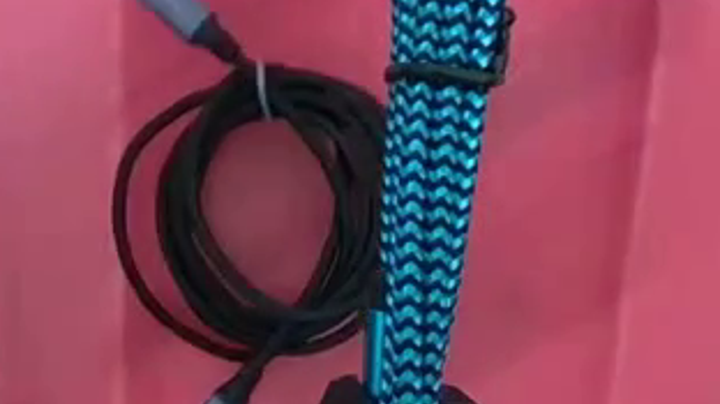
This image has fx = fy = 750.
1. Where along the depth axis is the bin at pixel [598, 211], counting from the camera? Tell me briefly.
Looks like 245 millimeters.
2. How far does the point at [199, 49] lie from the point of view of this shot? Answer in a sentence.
The depth is 237 millimeters.
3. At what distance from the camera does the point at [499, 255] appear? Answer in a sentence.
The camera is 247 millimeters from the point at [499, 255].
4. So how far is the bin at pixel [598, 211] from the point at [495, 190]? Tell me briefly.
Approximately 34 millimeters.
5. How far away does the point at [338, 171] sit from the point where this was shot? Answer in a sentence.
It's 229 millimeters away.
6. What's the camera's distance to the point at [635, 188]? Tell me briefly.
Close to 244 millimeters.
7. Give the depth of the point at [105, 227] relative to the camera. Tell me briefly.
237 millimeters, roughly.
